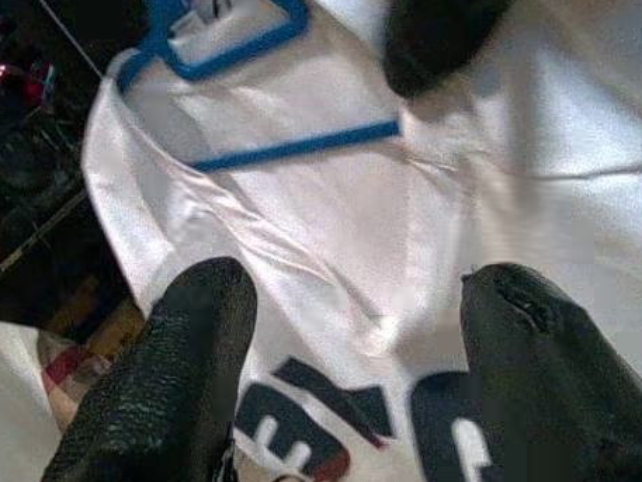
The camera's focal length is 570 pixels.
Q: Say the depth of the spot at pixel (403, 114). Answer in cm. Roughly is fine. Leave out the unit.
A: 23
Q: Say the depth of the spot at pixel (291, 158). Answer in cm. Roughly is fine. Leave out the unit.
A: 28
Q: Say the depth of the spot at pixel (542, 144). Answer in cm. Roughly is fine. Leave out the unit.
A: 20
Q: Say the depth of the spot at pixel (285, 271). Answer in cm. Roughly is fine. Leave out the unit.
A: 30
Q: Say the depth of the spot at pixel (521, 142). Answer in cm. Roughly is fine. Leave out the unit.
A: 20
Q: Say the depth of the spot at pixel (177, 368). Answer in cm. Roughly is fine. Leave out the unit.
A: 7
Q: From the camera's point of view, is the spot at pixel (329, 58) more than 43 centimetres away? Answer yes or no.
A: No
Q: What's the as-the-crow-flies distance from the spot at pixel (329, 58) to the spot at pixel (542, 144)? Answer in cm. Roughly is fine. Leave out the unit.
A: 9
